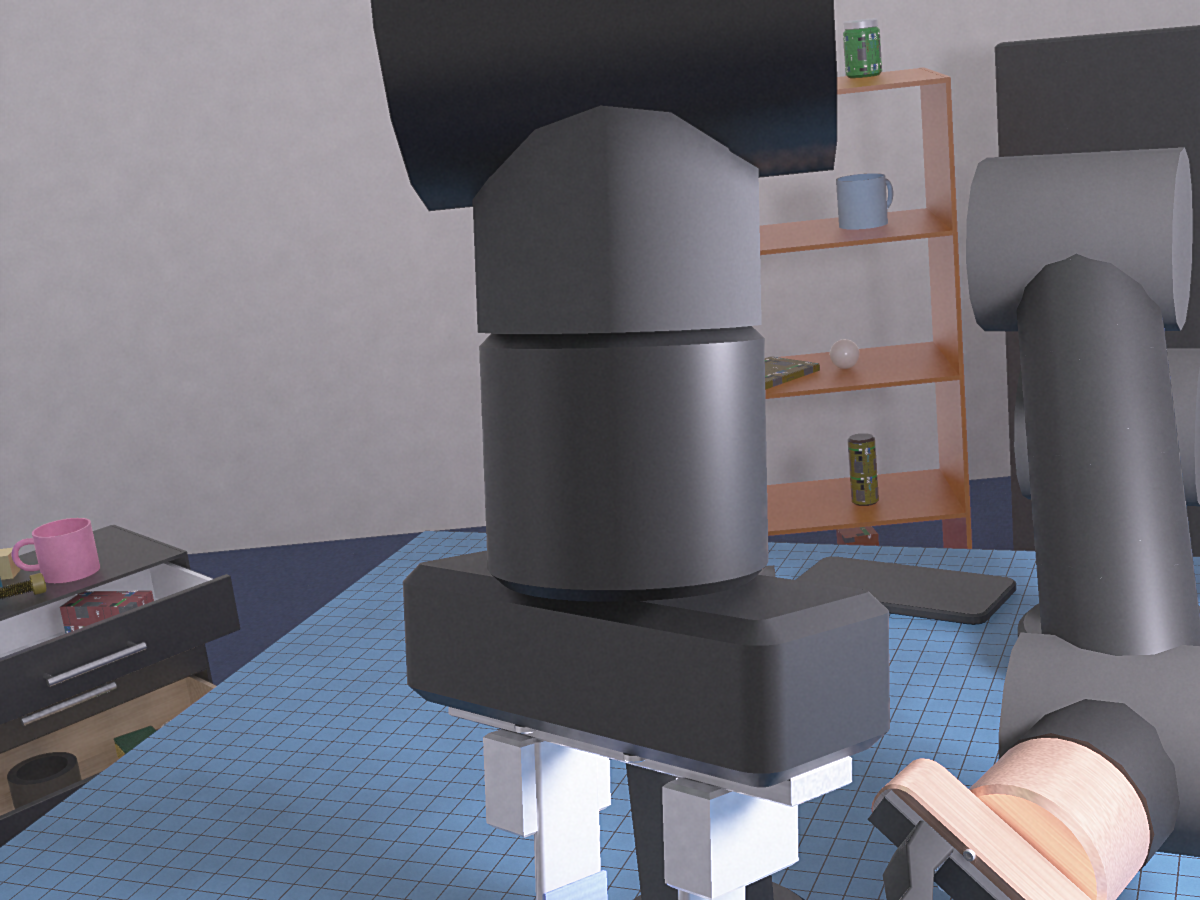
* **camera range to the phone seen at (918,588):** 1.190 m
* **camera range to the surface at (1174,589):** 0.743 m
* **camera range to the surface at (1031,623):** 1.044 m
* **camera range to the surface at (872,721):** 0.325 m
